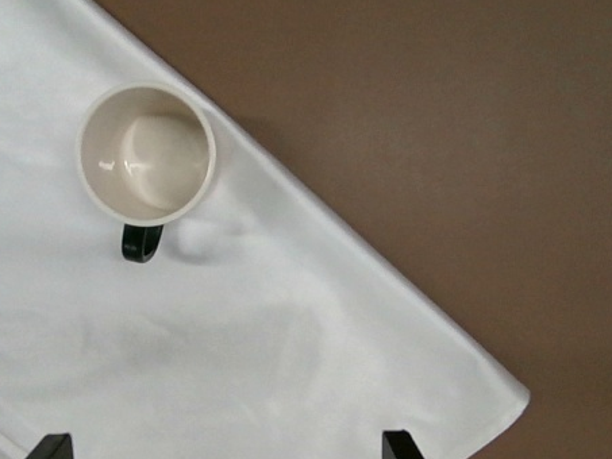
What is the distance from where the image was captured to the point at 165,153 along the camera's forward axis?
1.305ft

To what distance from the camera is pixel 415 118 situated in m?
0.41

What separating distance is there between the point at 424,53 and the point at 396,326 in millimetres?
211

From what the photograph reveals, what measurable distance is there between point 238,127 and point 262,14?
8.8cm

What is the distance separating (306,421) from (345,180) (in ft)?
0.65

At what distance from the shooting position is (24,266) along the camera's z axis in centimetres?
41.1

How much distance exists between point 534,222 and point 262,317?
22.4 centimetres

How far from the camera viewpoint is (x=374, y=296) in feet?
1.37

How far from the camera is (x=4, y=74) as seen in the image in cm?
40.1

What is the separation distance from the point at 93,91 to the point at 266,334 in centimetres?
23.6

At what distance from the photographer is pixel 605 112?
414 mm

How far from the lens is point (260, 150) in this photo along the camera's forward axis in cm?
40.5

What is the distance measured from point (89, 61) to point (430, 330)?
1.119ft

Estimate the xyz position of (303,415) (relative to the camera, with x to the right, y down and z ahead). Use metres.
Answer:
(-0.002, 0.151, 0.420)

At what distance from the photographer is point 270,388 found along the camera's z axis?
0.42m

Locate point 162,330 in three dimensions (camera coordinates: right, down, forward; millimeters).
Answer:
(-117, 82, 415)

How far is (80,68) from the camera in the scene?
402 mm

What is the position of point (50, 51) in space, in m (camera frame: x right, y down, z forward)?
(-0.202, -0.141, 0.401)
